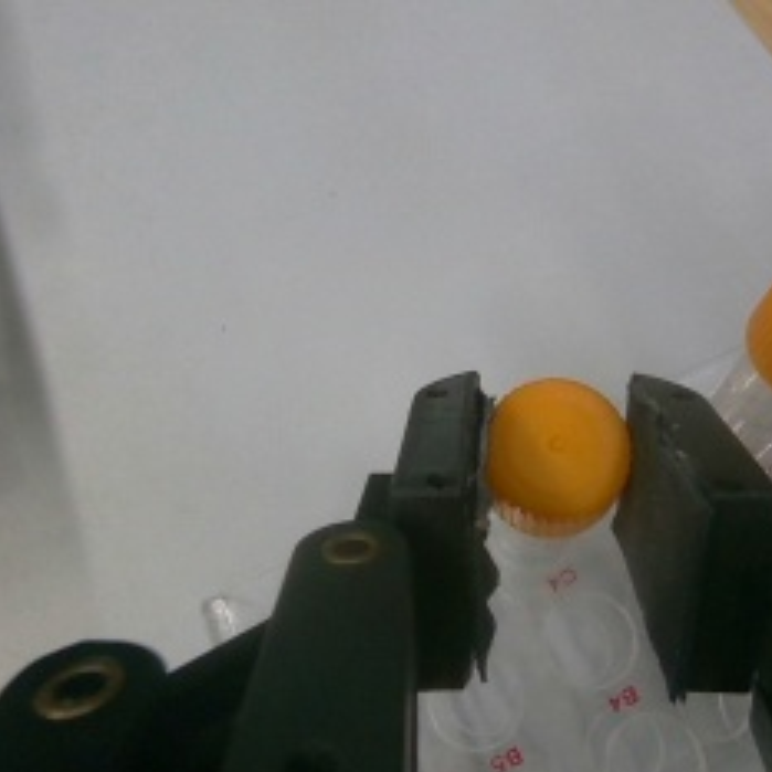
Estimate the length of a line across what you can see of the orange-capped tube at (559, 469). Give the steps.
Physical size: about 2.0 cm
Edge pixels: (559, 379), (559, 535)
Apparent size = 535 - 379 = 156 px
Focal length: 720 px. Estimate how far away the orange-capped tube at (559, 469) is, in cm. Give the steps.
Distance = focal length * physical size / apparent size = 720 * 2.0 / 156 = 9.2 cm
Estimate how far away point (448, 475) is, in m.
0.078
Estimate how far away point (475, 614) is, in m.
0.078
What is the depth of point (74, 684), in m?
0.060
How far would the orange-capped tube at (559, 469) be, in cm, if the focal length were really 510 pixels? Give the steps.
Distance = focal length * physical size / apparent size = 510 * 2.0 / 156 = 6.5 cm
